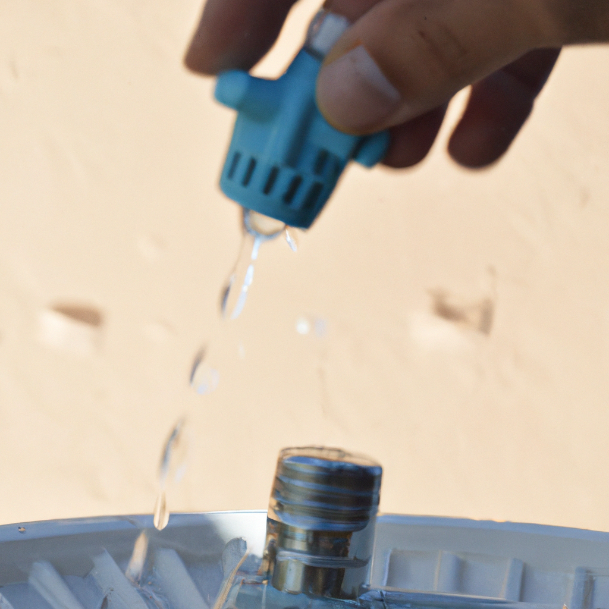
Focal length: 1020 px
distance camera to the metal threaded fitting at x=322, y=522: 22 centimetres
range to the spot at x=313, y=101: 24 centimetres
the ridged metal cap at x=325, y=489 camera range: 22 centimetres
depth to the blue plastic device at x=288, y=138: 24 centimetres
measured depth of the spot at x=207, y=44: 28 centimetres
distance camera to the spot at x=292, y=71: 25 centimetres
the spot at x=292, y=71 distance from the metal threaded fitting at x=322, y=522: 11 centimetres
line length the blue plastic device at x=288, y=138 to the spot at x=207, y=44: 6 centimetres
